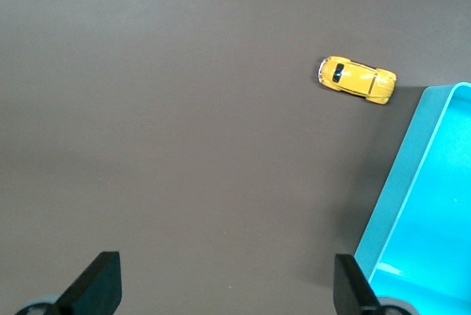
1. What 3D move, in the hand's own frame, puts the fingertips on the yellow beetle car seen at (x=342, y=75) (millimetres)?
134 mm right / 94 mm up / 354 mm forward
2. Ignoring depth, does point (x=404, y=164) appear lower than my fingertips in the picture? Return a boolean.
false
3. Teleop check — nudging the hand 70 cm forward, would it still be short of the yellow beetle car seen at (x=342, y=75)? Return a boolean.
false
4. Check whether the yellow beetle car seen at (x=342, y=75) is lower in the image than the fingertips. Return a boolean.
false
